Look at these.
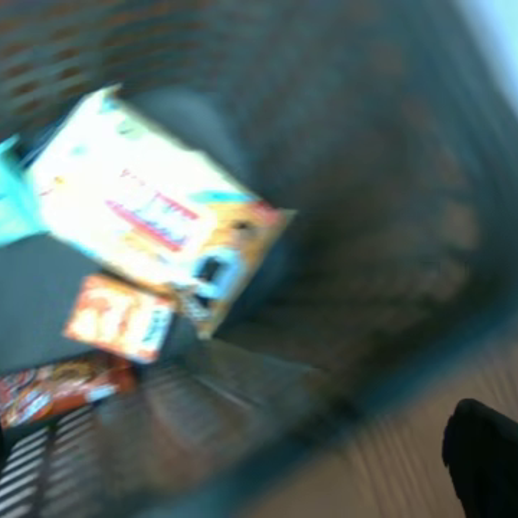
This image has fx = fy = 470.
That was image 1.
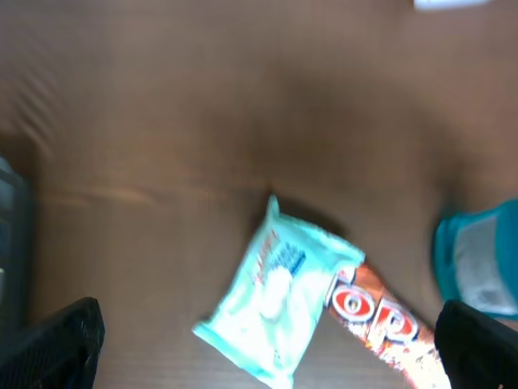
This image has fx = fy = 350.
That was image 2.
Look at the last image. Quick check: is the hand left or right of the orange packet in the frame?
left
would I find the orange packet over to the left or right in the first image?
left
